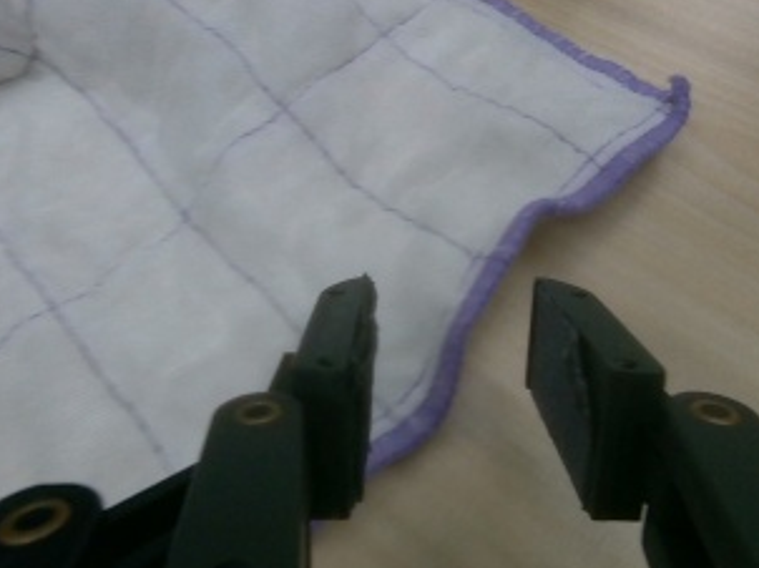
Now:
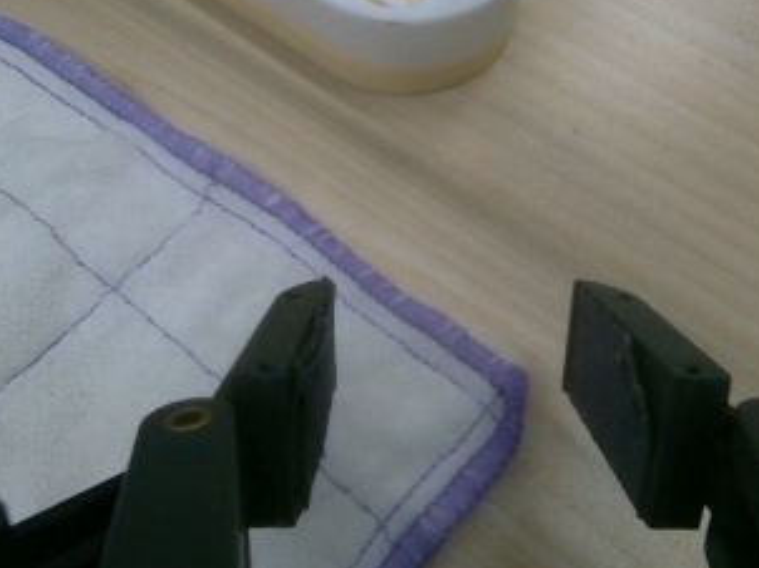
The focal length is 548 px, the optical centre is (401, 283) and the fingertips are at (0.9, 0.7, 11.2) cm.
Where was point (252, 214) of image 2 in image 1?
[474, 3]
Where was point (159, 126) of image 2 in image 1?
out of view
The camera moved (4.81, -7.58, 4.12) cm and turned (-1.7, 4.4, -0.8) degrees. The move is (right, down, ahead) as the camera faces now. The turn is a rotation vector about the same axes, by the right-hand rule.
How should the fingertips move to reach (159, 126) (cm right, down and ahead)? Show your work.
In image 1: out of view, so can't triangulate
Depth ~ 14.9 cm
Right of the camera = (x - centre x) * depth / focal length = (159 - 401) * 14.9 / 548 = -6.6 cm
Down from the camera = (y - centre y) * depth / focal length = (126 - 283) * 14.9 / 548 = -4.3 cm
From the fingertips = (right, down, depth) - fingertips = (-6.6, -4.3, 14.9) - (0.9, 0.7, 11.2) = (-7.5, -5.0, 3.7) cm
Between the fingers? no
